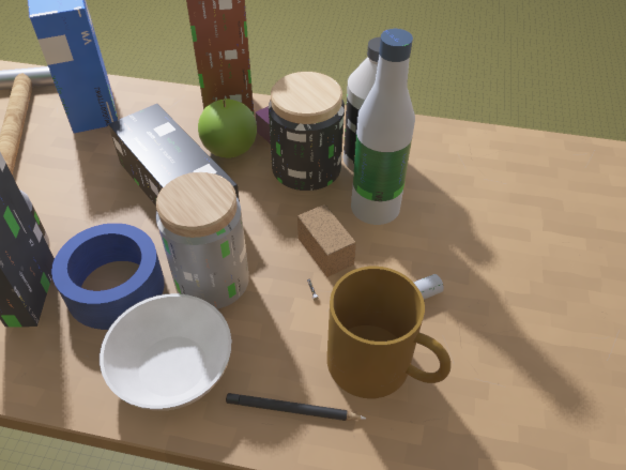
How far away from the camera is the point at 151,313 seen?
621mm

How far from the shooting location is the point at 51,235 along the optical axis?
72.1 centimetres

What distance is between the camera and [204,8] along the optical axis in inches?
27.85

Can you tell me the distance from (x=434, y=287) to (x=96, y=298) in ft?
1.139

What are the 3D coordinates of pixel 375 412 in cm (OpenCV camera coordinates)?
(5.9, 16.8, 58.0)

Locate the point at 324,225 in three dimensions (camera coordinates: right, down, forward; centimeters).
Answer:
(1.3, -1.1, 67.9)

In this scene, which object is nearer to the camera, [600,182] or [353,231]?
[353,231]

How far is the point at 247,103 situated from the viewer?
0.817m

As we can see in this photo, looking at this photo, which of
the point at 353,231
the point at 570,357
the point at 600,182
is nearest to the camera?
the point at 570,357

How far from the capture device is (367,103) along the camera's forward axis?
63.1cm

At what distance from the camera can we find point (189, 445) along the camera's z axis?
558mm

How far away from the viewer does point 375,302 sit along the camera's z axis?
606 millimetres

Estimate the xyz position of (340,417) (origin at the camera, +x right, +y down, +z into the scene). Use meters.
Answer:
(0.026, 0.169, 0.569)

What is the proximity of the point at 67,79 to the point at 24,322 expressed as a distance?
32.4cm

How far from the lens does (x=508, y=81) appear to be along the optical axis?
2.392 meters

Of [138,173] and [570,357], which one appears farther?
[138,173]

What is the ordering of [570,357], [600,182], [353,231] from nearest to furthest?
[570,357], [353,231], [600,182]

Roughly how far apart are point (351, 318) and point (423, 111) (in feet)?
5.812

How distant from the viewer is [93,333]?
0.634 m

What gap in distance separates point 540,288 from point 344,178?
271 millimetres

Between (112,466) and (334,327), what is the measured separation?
110.1cm

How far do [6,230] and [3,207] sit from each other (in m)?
0.023
